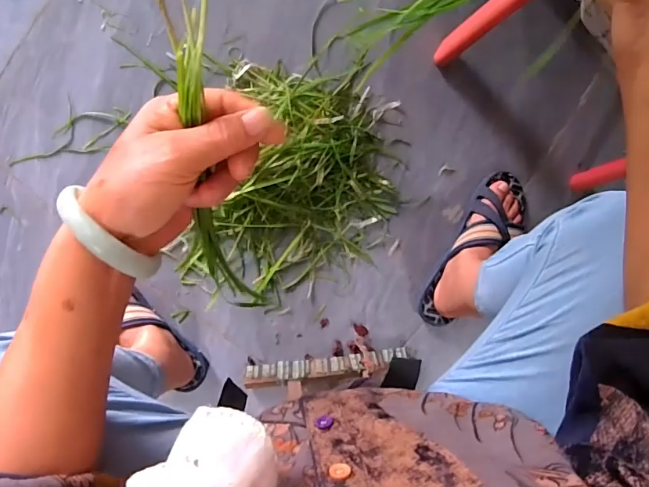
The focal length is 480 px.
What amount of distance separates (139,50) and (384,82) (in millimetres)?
375

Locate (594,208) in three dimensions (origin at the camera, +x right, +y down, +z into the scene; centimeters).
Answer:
(22.3, -2.8, 35.0)

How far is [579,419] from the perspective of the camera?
27.4 cm

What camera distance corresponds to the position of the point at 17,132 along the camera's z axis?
628 mm

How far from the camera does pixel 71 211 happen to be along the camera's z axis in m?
0.24

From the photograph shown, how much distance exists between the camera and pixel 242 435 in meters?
0.21

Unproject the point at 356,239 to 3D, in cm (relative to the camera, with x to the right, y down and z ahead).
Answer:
(4.9, -0.6, 73.3)

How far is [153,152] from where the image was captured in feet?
0.80

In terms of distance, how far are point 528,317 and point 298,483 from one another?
0.773 ft

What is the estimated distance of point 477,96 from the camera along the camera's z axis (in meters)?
0.71

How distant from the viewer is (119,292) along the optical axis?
27.3 centimetres

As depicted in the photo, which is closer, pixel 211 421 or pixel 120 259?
pixel 211 421

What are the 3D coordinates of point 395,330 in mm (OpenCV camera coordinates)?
(116, 142, 772)

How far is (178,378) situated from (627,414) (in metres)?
0.60

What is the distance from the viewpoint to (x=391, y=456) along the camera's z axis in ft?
0.81

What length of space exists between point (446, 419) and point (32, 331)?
0.848ft

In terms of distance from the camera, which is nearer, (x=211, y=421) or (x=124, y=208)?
(x=211, y=421)

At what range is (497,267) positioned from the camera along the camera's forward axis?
509mm

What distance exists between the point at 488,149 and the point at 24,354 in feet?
2.29

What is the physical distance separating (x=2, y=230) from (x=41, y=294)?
0.54 m
